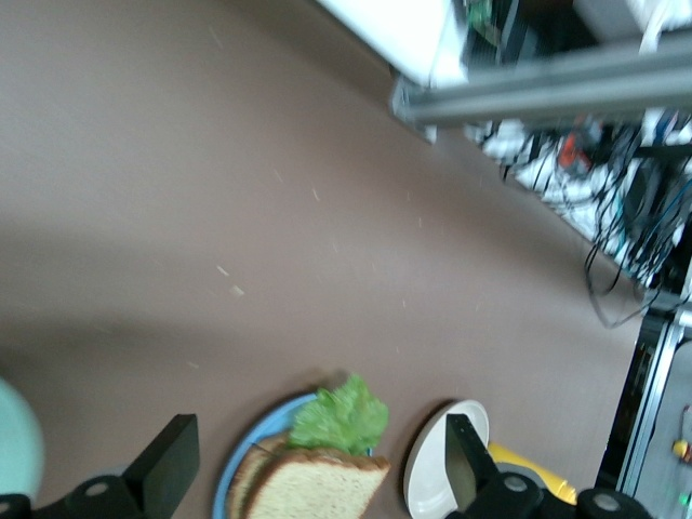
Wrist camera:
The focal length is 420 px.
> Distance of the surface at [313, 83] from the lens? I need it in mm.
400 millimeters.
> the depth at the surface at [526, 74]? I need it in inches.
14 inches.
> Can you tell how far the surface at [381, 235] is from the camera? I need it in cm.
49 centimeters.
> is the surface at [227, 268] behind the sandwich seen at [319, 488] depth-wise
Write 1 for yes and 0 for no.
0
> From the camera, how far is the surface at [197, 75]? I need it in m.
0.33 meters.
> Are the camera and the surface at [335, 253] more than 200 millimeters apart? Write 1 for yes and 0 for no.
1
